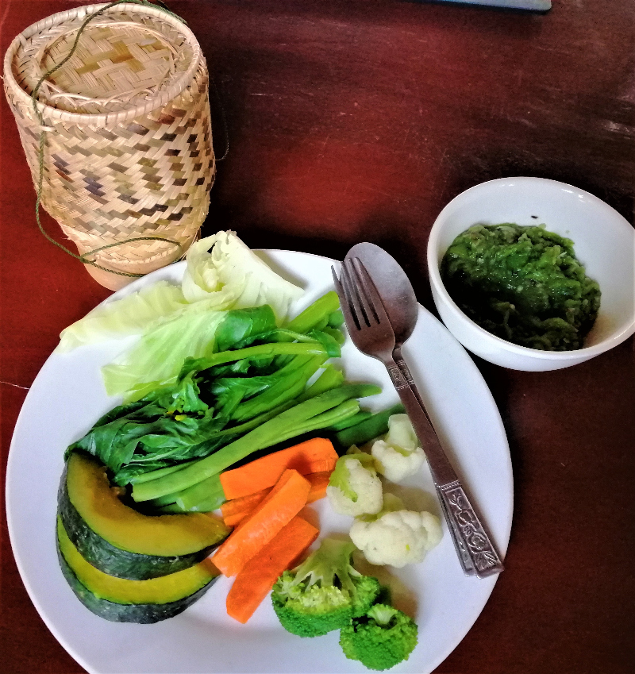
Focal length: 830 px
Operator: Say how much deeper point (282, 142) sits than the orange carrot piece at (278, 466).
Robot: by 11.5 cm
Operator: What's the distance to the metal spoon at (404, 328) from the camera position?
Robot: Roughly 47.0 cm from the viewpoint.
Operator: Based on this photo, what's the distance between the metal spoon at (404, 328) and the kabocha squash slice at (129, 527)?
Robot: Close to 18.4 cm.
